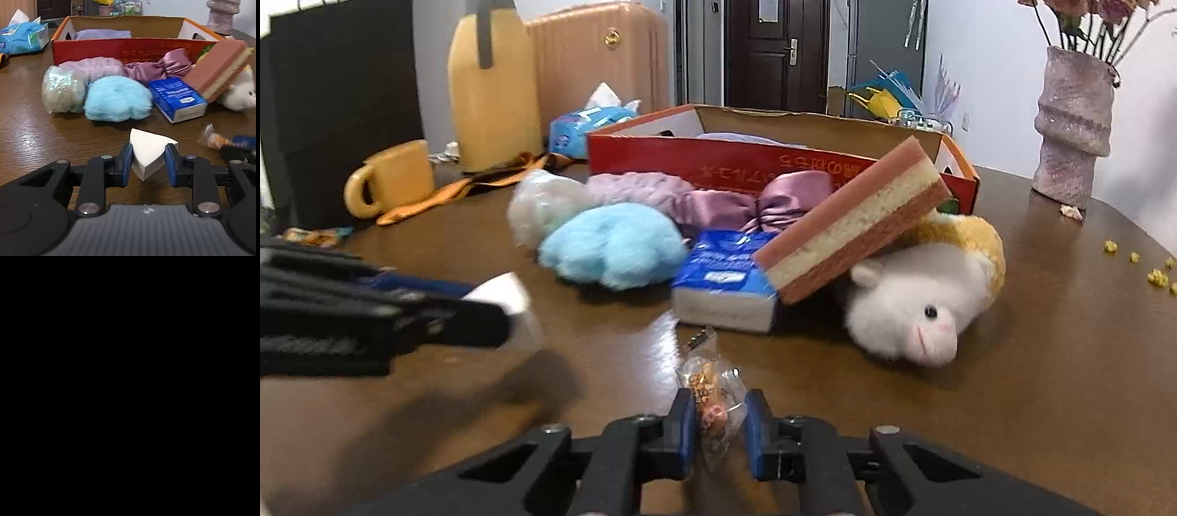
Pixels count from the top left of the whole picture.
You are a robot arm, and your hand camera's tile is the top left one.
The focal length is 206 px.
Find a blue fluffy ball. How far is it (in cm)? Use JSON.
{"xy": [118, 99], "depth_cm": 23.5}
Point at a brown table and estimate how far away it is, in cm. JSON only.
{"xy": [0, 123], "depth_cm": 21.8}
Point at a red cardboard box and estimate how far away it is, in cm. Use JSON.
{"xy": [123, 49], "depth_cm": 32.2}
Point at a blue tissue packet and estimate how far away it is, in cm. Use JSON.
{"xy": [19, 37], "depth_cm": 39.0}
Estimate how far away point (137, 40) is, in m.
0.319
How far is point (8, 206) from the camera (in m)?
0.050
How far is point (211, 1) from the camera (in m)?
0.697
